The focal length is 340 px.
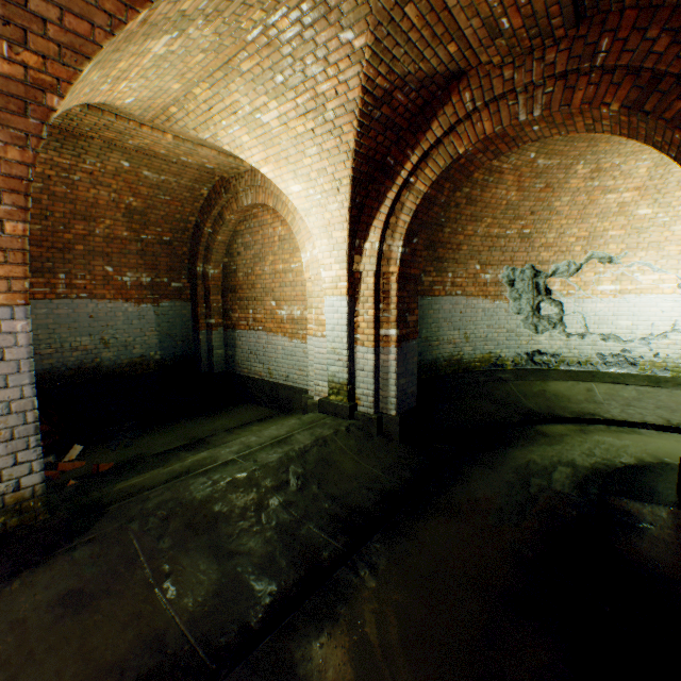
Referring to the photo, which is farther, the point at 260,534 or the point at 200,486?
the point at 200,486

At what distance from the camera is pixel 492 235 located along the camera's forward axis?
23.0 feet

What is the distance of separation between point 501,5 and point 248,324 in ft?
20.9

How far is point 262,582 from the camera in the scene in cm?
263

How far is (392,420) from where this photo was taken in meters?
5.01

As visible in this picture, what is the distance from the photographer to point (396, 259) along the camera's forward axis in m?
4.78

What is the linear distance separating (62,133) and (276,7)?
163 inches

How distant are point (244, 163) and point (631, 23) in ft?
17.7

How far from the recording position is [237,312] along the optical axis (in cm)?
787

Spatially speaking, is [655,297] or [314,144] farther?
[655,297]

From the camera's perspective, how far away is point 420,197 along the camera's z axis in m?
4.47

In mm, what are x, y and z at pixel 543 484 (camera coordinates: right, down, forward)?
(2518, 1791, 4230)

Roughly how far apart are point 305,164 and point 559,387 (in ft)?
22.2

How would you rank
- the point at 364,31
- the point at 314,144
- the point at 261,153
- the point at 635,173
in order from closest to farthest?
1. the point at 364,31
2. the point at 314,144
3. the point at 261,153
4. the point at 635,173

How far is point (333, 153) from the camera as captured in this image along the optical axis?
426 cm

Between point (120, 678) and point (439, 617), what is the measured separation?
2.06m

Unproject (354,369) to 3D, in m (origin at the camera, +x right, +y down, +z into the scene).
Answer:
(0.23, 0.46, 5.37)

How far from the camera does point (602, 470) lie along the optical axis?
179 inches

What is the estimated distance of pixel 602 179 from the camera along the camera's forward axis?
621 cm

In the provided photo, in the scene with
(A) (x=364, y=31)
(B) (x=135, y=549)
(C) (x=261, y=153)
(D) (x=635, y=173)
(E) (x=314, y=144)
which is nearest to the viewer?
(B) (x=135, y=549)

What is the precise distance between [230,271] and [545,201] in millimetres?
6771

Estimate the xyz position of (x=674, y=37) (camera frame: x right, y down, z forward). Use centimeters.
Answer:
(273, -248, 279)

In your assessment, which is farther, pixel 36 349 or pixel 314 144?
pixel 36 349
